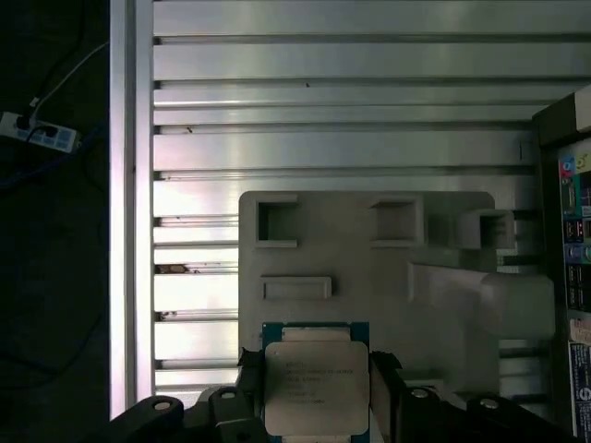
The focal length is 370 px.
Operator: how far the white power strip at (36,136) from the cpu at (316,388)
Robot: 1.260 m.
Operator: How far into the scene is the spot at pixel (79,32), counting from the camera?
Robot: 1.125 m.
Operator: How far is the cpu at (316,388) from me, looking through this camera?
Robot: 0.147 m.
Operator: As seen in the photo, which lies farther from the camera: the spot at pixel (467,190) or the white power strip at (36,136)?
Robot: The white power strip at (36,136).
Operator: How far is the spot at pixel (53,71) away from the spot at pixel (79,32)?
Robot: 0.147 m.
